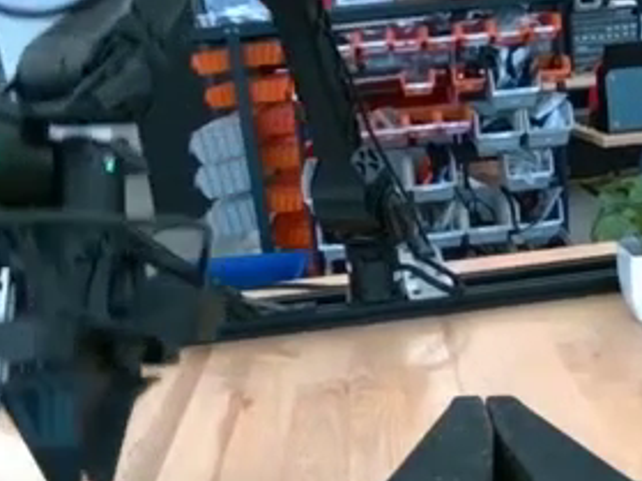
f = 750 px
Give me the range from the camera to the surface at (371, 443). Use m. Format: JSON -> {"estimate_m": 0.548}
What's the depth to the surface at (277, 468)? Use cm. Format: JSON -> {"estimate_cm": 53.7}
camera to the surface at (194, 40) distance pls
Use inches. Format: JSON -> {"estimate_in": 113.7}
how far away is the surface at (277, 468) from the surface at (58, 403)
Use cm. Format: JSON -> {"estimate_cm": 18.1}
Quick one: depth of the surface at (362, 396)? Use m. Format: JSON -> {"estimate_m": 0.628}
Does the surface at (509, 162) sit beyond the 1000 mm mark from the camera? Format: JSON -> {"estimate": true}
